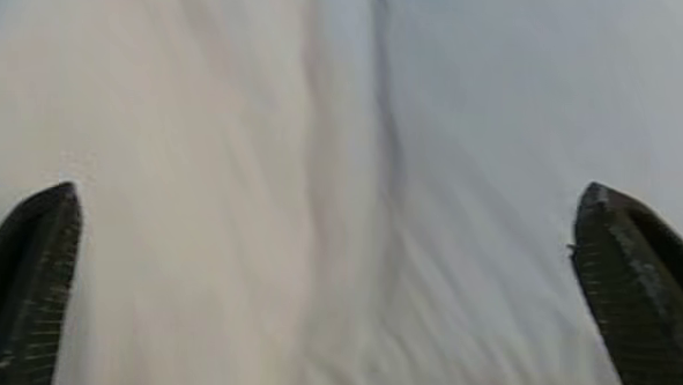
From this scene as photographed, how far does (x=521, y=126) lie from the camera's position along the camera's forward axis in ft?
2.036

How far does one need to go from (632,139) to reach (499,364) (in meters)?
0.223

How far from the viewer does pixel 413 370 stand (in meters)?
0.526

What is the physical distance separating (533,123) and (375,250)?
16.8 centimetres

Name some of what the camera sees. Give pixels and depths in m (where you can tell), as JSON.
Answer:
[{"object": "pillow", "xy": [524, 108], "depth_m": 0.633}, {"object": "duvet", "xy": [119, 108]}]

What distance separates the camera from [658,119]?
642 millimetres

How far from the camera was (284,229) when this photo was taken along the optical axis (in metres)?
0.480

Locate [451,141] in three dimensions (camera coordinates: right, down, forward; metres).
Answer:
(0.089, -0.041, 0.628)

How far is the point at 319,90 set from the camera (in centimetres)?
62.4

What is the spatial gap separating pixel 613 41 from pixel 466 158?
0.625ft

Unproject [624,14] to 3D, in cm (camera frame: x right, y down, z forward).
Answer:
(25.7, -16.2, 71.1)

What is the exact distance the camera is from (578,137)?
2.006 ft

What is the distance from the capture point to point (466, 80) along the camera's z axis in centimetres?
66.4

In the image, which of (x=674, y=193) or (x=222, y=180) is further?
(x=674, y=193)

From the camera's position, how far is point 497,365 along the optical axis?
52.6 centimetres

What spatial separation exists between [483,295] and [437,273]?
3.7 centimetres
